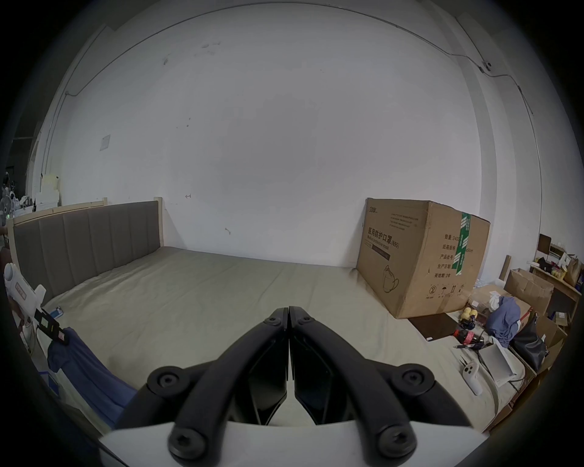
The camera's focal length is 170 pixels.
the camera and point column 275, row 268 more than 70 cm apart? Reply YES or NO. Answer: YES
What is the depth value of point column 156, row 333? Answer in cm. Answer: about 36.9 cm
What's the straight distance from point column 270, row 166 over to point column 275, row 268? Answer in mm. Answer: about 649 mm
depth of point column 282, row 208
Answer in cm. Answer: about 111.6 cm
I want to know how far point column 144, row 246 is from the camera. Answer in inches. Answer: about 35.9 in
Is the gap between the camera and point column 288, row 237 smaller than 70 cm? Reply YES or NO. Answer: NO
